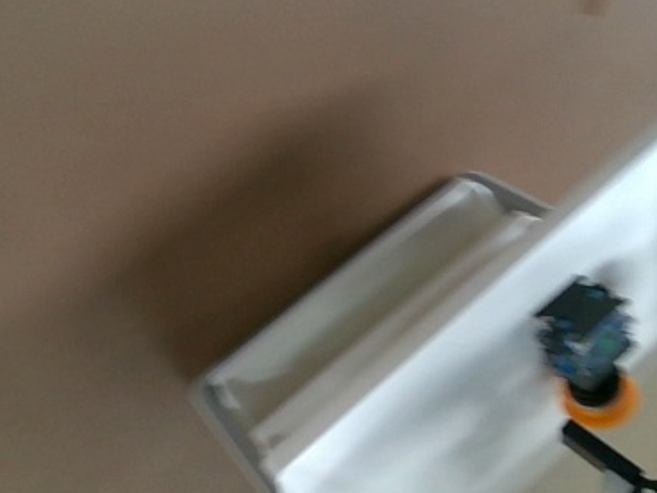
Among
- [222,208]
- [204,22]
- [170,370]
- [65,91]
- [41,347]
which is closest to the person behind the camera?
[65,91]

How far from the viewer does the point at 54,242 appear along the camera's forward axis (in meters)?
0.394

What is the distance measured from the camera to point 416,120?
0.518 meters

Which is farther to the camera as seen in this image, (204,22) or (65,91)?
(204,22)

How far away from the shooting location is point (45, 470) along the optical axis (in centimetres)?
45.7

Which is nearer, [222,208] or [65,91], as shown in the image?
[65,91]

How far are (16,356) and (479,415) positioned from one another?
0.277m

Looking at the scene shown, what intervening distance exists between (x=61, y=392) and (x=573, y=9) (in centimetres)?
48.2

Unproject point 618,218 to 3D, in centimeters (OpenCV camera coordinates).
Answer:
(15.5, -1.5, 36.9)

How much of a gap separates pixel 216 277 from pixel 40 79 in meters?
0.173

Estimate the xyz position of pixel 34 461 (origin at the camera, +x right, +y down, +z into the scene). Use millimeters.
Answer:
(-194, 142, 449)

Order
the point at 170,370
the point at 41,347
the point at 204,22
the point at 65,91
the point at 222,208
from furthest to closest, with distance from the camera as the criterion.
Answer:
the point at 170,370, the point at 222,208, the point at 41,347, the point at 204,22, the point at 65,91

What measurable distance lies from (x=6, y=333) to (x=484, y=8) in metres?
0.389

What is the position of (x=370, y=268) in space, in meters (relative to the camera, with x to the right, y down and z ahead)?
(0.032, 0.017, 0.526)

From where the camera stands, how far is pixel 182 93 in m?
0.402

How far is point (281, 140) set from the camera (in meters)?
0.455

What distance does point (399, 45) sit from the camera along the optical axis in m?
0.478

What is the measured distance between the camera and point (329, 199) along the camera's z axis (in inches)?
19.74

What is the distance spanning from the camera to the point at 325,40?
0.442 meters

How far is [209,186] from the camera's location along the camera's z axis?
1.438 feet

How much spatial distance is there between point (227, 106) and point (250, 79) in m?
0.021

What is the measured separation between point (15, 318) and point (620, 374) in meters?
0.352

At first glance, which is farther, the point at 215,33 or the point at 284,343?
the point at 284,343
